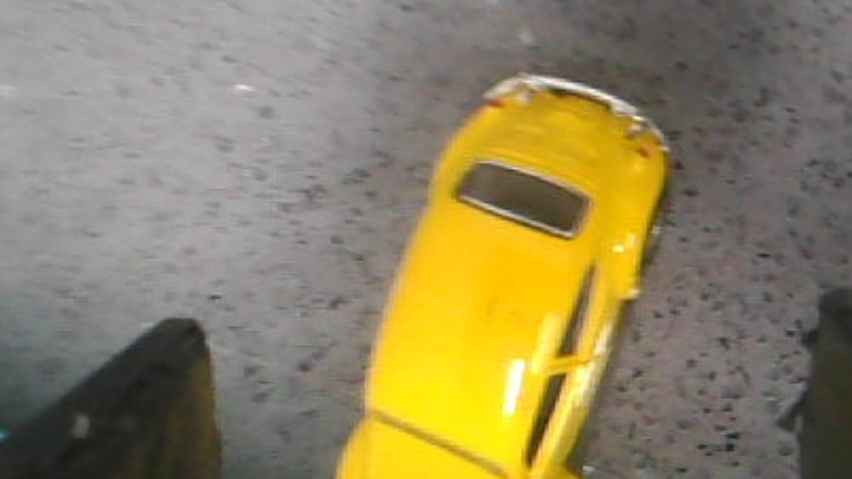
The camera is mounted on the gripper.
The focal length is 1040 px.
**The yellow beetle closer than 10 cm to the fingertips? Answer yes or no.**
yes

